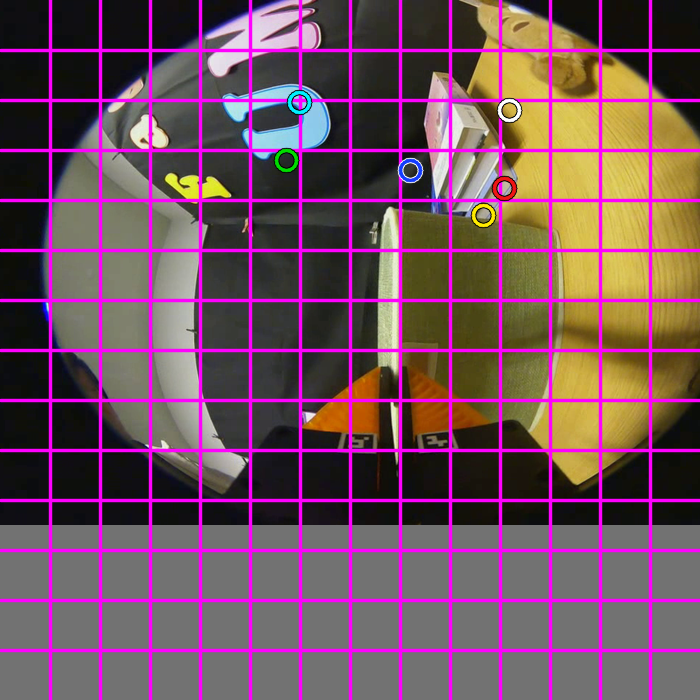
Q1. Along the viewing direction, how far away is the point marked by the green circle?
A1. Maybe 78.6 cm.

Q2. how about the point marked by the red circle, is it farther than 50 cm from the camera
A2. No.

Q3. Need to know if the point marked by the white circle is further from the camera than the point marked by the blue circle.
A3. No.

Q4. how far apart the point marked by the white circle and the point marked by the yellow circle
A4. It's about 20.6 cm.

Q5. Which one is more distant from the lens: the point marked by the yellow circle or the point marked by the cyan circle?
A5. The point marked by the cyan circle is the farther one.

